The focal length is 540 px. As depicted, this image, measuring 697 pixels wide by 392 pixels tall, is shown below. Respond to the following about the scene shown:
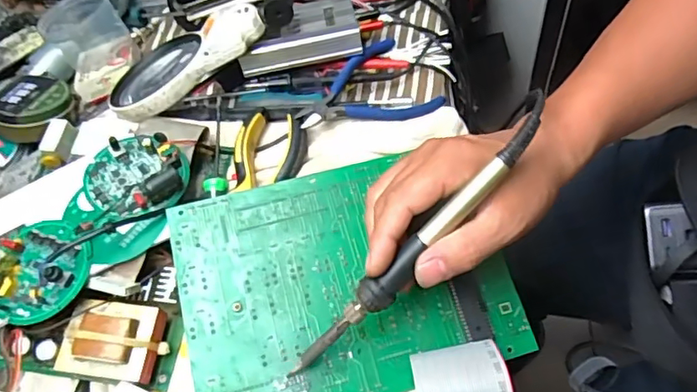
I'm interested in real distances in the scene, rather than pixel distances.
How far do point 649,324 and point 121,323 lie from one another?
37.1 cm

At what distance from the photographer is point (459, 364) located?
309 millimetres

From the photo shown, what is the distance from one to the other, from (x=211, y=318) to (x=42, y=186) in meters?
0.17

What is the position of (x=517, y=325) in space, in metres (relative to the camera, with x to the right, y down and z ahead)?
(0.114, 0.087, 0.360)

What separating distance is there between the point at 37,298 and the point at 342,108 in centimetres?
24.9

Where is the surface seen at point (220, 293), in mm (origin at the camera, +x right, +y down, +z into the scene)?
(-85, 65, 363)

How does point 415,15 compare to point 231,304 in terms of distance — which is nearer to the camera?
point 231,304

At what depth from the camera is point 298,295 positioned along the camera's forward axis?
1.193 ft

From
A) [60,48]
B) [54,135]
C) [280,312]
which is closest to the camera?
[280,312]

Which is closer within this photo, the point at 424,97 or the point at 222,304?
the point at 222,304

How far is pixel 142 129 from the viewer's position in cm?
42.7

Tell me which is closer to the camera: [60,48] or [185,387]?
[185,387]

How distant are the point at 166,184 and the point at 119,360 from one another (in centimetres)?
11.9

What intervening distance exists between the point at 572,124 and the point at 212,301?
0.26m

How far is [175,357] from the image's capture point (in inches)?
15.14

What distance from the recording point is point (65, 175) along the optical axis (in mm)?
415

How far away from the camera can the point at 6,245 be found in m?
0.38

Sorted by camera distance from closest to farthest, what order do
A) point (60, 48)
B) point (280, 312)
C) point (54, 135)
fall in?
1. point (280, 312)
2. point (54, 135)
3. point (60, 48)

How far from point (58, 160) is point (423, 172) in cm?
30.5

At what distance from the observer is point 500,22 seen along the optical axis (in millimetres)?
845

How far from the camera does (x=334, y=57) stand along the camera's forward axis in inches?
18.03

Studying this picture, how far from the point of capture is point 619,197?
0.49 meters

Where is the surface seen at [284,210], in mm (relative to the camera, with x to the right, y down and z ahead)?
(-45, 10, 386)
